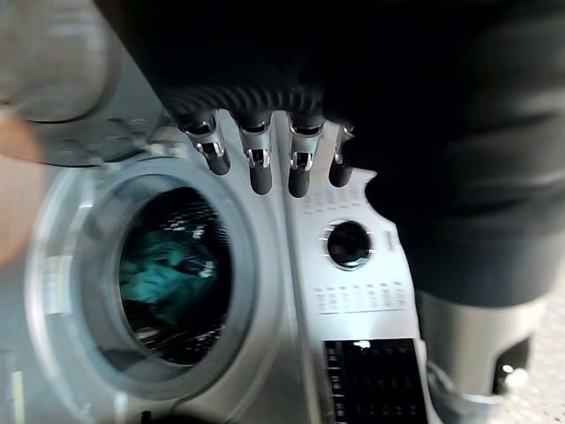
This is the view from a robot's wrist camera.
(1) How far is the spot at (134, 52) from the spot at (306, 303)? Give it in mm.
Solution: ~279 mm
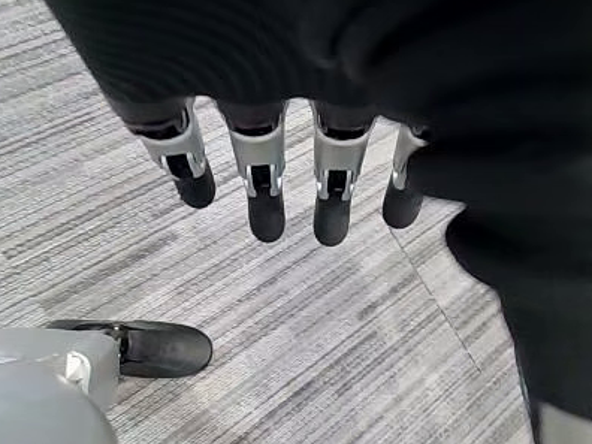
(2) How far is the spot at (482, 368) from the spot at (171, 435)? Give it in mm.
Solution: ~428 mm
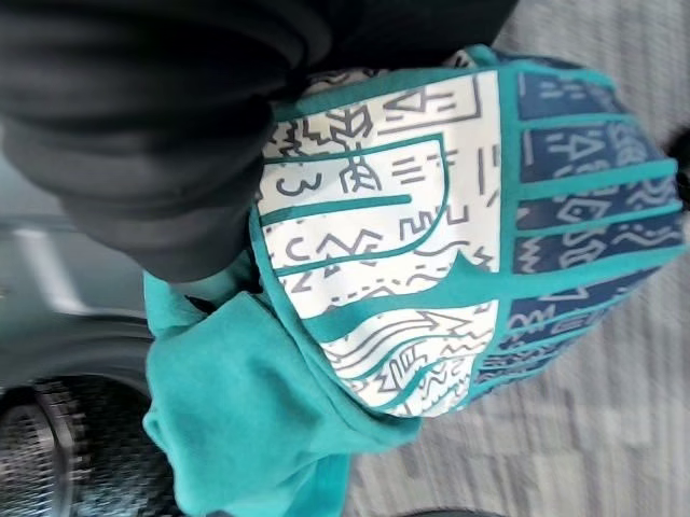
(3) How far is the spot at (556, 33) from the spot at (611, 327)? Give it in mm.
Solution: ~375 mm
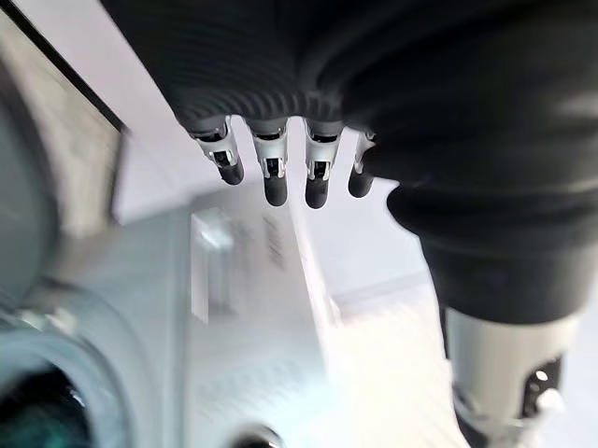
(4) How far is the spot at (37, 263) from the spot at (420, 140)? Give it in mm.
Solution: ~353 mm
